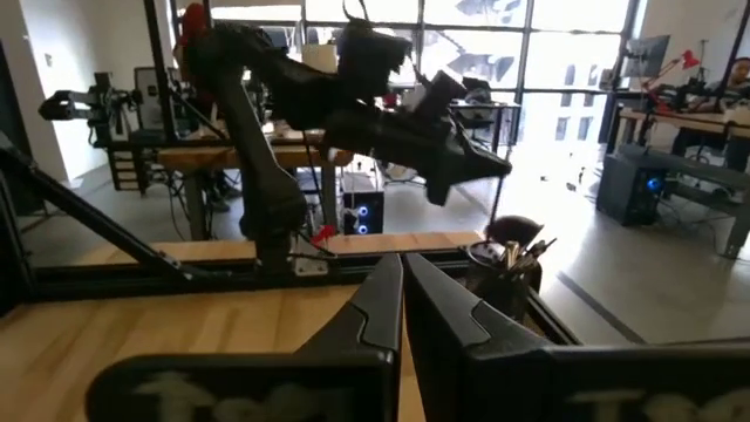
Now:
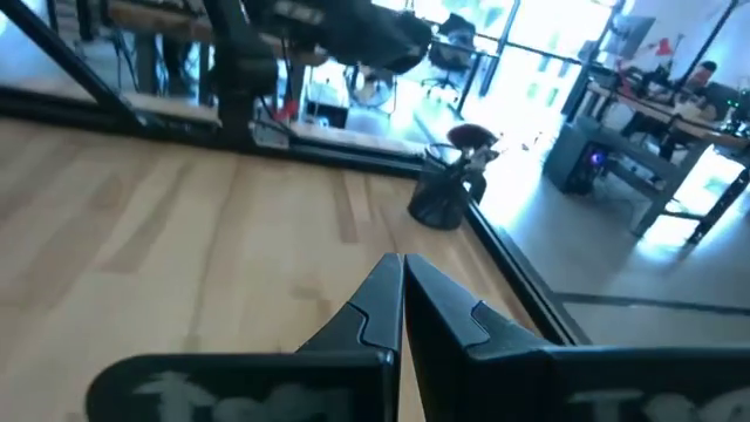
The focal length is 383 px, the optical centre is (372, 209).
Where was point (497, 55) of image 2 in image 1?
[517, 105]
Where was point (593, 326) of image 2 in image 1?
hidden
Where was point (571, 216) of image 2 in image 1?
[642, 250]
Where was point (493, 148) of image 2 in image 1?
[540, 236]
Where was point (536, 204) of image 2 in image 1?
[597, 244]
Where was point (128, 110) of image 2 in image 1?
[175, 269]
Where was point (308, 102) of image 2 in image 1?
[344, 195]
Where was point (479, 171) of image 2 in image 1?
[531, 265]
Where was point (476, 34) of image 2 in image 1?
[491, 90]
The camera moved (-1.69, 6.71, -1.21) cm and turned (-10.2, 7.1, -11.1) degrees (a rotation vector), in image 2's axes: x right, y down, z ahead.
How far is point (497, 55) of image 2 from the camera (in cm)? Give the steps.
In image 1: (517, 105)
Lens distortion: small
Without the rotation = (517, 105) rotated by (10.2, -7.1, 11.1) degrees = (496, 61)
Disparity in y = 61 - 55 = 6 px, too small to triangulate
Estimated depth ≈ 442.3 cm
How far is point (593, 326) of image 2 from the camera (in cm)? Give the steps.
In image 1: hidden, so can't triangulate
Estimated depth ≈ 177.7 cm
